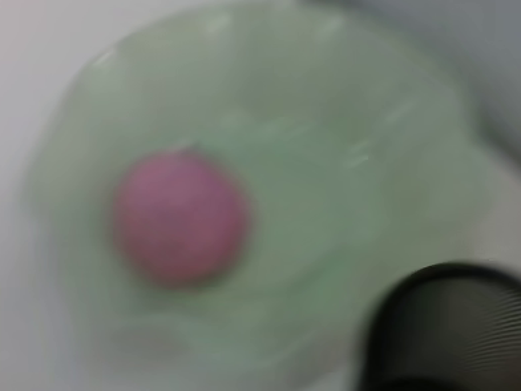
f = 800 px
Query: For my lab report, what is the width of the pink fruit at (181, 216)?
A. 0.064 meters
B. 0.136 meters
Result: A
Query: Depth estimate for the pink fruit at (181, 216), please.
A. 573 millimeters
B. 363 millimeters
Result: B
